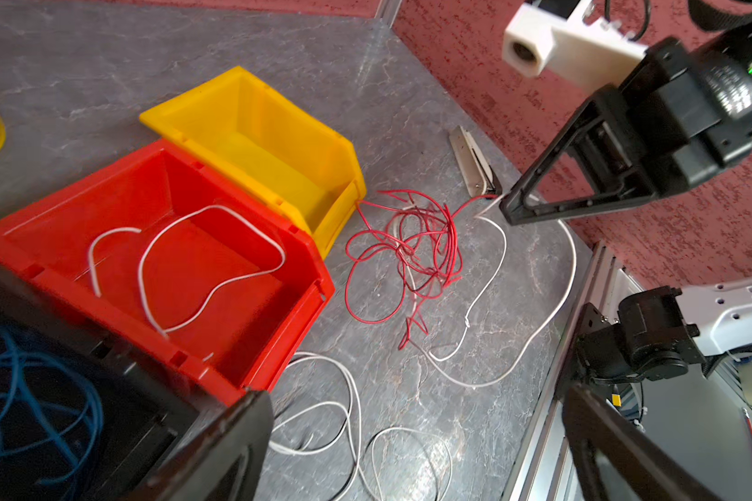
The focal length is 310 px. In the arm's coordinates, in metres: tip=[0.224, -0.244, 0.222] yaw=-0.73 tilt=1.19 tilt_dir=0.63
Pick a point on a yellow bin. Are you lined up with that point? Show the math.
Yellow bin: pixel (236, 124)
Going straight down, the gripper lands at: (290, 454)
Offset right in the image ≈ -0.139 m
Offset up in the image ≈ 0.297 m
Image right, in the arm's axes = (cos(yaw), sin(yaw)) = (cos(-0.73), sin(-0.73)) = (0.745, -0.667)
Image up, in the arm's axes = (-sin(yaw), cos(yaw)) = (0.667, 0.745)
Move = offset right × image right + offset up × image up = -0.139 × (0.745, -0.667) + 0.297 × (0.667, 0.745) = (0.095, 0.314) m
New position = tip + move = (0.224, -0.244) + (0.095, 0.314) = (0.319, 0.070) m
Length of the move = √(0.095² + 0.314²) = 0.328 m
Lined up (within 0.02 m)? 0.328 ≥ 0.02, so no
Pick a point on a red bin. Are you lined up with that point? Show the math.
Red bin: pixel (234, 351)
Going straight down, the gripper lands at: (290, 454)
Offset right in the image ≈ -0.063 m
Offset up in the image ≈ 0.066 m
Image right, in the arm's axes = (cos(yaw), sin(yaw)) = (cos(-0.73), sin(-0.73)) = (0.745, -0.667)
Image up, in the arm's axes = (-sin(yaw), cos(yaw)) = (0.667, 0.745)
Move = offset right × image right + offset up × image up = -0.063 × (0.745, -0.667) + 0.066 × (0.667, 0.745) = (-0.003, 0.091) m
New position = tip + move = (0.224, -0.244) + (-0.003, 0.091) = (0.221, -0.153) m
Length of the move = √((-0.003)² + 0.091²) = 0.091 m
Lined up (within 0.02 m)? 0.091 ≥ 0.02, so no
